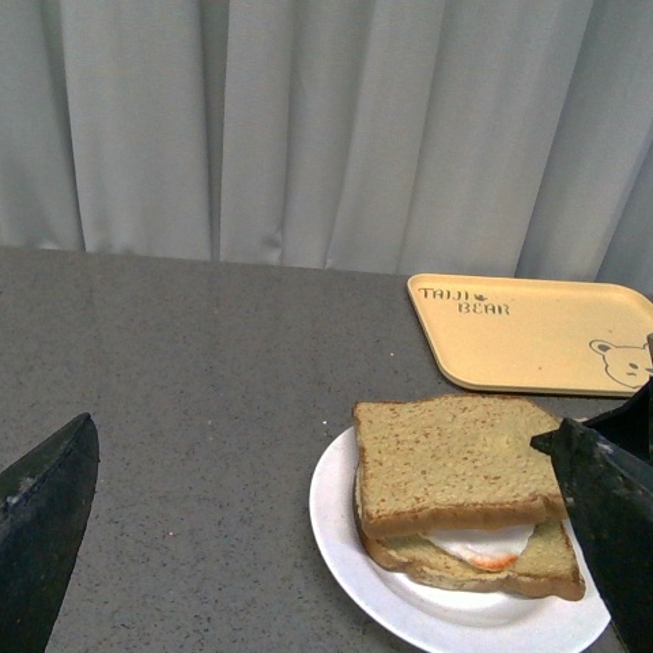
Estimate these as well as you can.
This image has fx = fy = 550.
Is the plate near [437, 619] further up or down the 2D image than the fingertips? down
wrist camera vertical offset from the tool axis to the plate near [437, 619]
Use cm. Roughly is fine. down: 23 cm
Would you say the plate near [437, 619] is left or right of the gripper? right
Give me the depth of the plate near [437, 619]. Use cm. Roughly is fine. 31 cm
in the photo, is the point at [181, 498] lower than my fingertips yes
